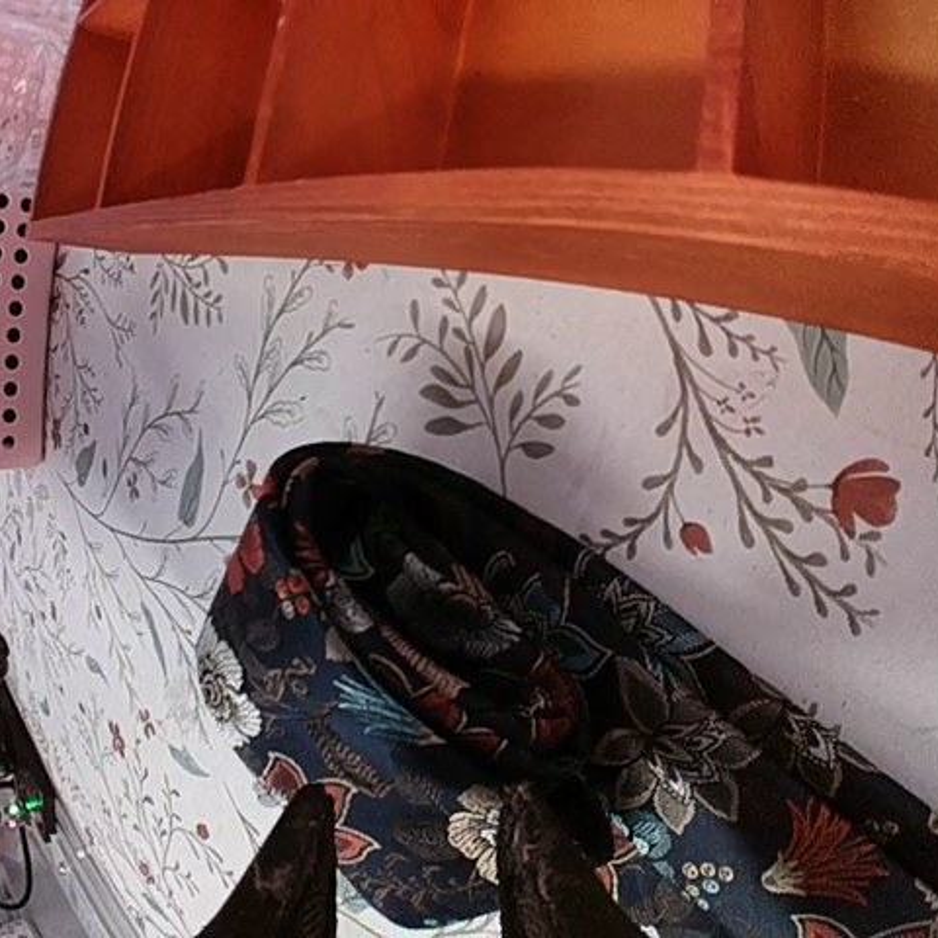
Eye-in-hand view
The distance separating the fabric at (417, 649) from the fingertips is 2.6 centimetres.
